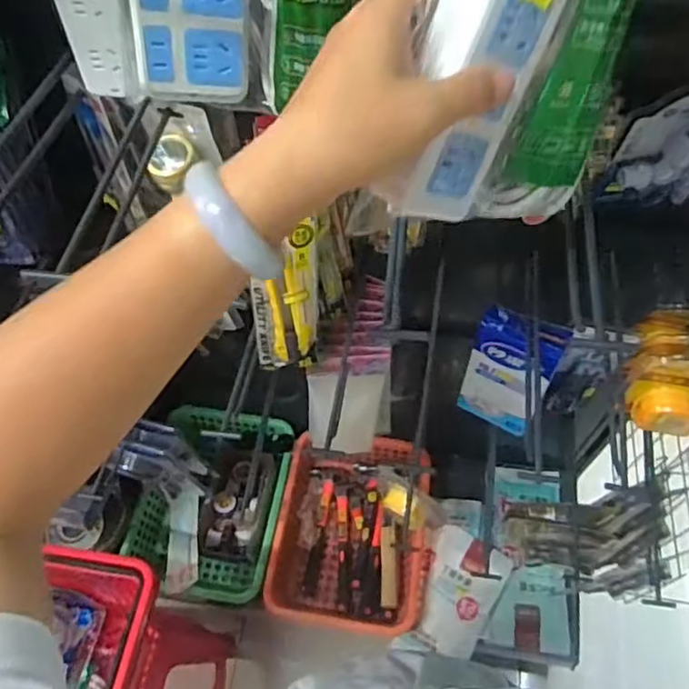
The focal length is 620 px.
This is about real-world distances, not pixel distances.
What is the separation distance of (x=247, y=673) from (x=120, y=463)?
62.6cm

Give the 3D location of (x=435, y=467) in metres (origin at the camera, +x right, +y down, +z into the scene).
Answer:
(0.187, 0.252, 1.271)

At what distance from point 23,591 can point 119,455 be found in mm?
715

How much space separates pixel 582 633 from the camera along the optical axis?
3.930 feet

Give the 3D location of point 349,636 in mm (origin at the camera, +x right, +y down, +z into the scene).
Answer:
(9, 555, 1182)

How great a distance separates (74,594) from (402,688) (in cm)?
58.7

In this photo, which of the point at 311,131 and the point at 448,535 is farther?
the point at 448,535

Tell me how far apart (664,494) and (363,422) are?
52.5cm

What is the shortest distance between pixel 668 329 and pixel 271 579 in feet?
2.724

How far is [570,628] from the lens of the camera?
3.911ft

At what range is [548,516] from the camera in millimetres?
916

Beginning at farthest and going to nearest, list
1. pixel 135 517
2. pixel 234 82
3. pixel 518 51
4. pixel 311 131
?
pixel 135 517 > pixel 234 82 > pixel 518 51 > pixel 311 131

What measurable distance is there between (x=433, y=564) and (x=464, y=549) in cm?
6.9

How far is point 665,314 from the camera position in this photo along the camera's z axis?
0.733 metres

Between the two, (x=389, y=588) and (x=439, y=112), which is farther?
(x=389, y=588)

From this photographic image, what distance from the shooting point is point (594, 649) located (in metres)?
1.178

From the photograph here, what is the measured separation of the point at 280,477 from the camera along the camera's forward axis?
1269 millimetres

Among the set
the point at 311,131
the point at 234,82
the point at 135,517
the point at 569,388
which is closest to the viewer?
the point at 311,131

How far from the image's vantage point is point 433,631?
3.767 feet

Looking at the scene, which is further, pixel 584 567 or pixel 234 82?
pixel 584 567

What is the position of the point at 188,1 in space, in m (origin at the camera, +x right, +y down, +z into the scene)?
(-0.089, -0.196, 0.356)

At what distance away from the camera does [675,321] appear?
0.739 metres

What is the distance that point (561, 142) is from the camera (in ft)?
1.112
